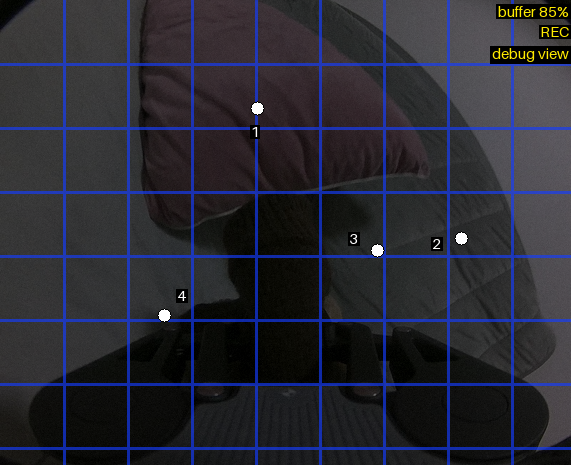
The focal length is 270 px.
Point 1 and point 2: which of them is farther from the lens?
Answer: Point 2.
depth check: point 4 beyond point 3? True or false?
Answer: False.
